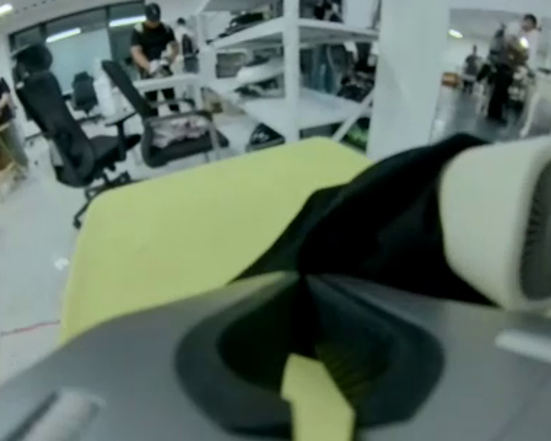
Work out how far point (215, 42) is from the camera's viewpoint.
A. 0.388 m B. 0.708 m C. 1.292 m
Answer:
C
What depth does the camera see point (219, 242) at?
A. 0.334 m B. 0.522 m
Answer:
A
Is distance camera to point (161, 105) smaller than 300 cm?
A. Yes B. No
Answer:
A
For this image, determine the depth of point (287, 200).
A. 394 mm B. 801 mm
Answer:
A
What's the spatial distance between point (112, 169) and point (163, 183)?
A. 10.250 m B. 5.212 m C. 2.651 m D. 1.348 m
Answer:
D
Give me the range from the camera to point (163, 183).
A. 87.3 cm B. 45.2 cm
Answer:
B
